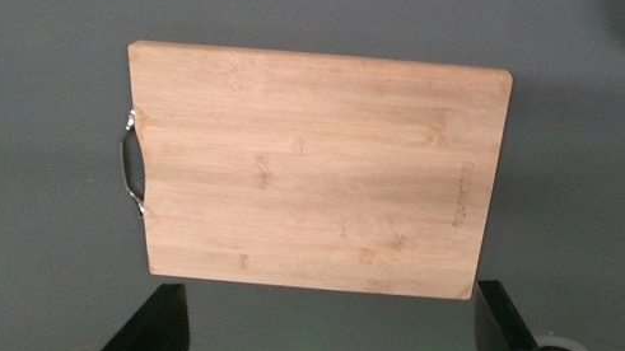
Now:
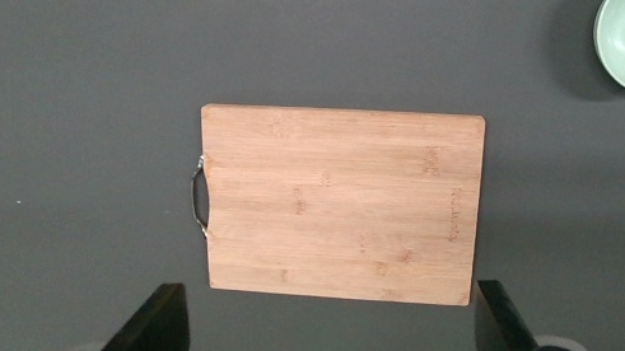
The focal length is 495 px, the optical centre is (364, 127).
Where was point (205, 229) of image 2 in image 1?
[141, 204]
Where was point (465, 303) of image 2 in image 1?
[466, 296]
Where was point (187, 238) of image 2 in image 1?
[118, 213]
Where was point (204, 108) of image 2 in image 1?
[132, 47]
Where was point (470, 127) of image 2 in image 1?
[492, 86]
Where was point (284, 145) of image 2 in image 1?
[243, 100]
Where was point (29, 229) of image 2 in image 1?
out of view
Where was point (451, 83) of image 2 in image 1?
[471, 25]
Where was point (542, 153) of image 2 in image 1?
[580, 121]
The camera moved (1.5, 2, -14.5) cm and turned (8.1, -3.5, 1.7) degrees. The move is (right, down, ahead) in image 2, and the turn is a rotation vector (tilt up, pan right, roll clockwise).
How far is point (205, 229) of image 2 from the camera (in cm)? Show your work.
Match in image 1: (141, 204)
Lens distortion: small
With the camera's turn undone = (141, 204) rotated by (-8.1, 3.5, -1.7) degrees = (173, 281)
Shift in y = 281 - 229 = 52 px
Pixels from centre = 281 - 127 = 154 px
Depth = (focal length × move down - pixels from centre × move ahead) / shift = (495 × 2 - 154 × (-14.5)) / 52 = (990 - (-2233)) / 52 = 3223 / 52 = 62.0 cm
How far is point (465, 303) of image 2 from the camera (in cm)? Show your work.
Match in image 1: (466, 296)
Lens distortion: small
With the camera's turn undone = (466, 296) rotated by (-8.1, 3.5, -1.7) degrees = (512, 378)
Shift in y = 378 - 303 = 75 px
Pixels from centre = 378 - 127 = 251 px
Depth = (focal length × move down - pixels from centre × move ahead) / shift = (495 × 2 - 251 × (-14.5)) / 75 = (990 - (-3639.5)) / 75 = 4629.5 / 75 = 61.7 cm
